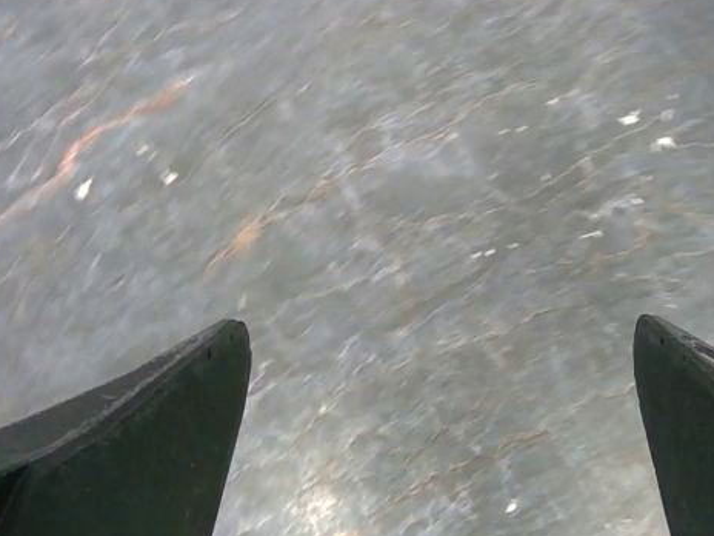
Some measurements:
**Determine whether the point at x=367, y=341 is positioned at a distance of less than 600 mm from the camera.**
yes

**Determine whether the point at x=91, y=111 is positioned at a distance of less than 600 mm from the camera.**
yes

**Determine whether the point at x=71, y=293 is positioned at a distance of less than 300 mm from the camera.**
no

